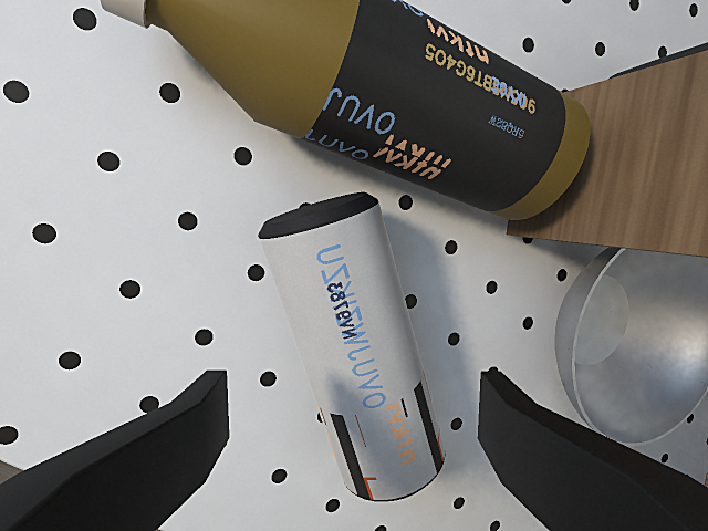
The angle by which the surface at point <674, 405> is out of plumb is 23°.
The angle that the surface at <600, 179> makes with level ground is 90°.
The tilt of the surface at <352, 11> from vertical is 78°.
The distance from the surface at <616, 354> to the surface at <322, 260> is 24 centimeters.
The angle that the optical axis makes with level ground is 68°.
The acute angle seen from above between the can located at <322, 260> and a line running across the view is 73°.
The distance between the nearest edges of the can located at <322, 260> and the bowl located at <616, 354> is 8 centimeters.
